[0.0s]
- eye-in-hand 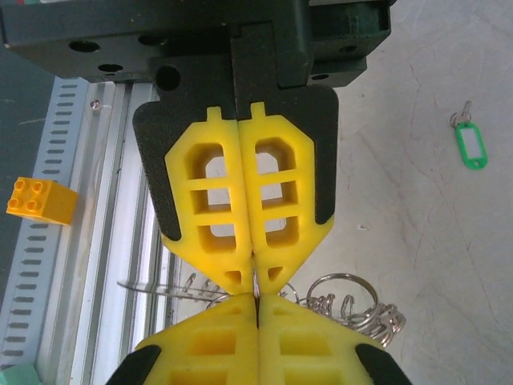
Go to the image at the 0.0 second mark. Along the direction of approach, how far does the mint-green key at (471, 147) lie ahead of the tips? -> 22.0 centimetres
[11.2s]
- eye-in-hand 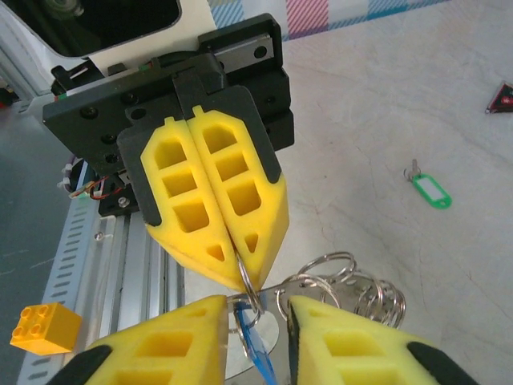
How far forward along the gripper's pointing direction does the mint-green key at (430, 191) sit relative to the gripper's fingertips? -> 23.2 centimetres
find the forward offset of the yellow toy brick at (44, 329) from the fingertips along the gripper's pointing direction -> 11.5 centimetres
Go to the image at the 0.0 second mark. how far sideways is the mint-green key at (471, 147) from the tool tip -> right by 20.6 centimetres
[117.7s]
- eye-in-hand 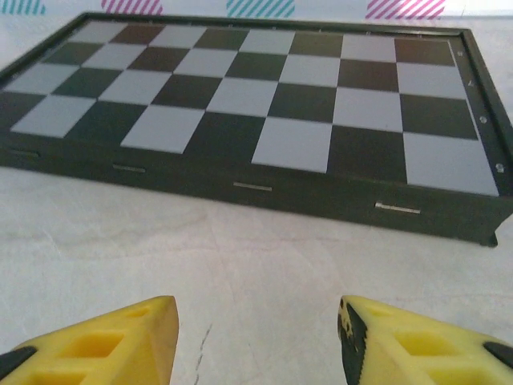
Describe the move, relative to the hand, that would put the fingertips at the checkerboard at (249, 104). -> left by 0.4 centimetres; up by 3.4 centimetres; forward by 14.0 centimetres
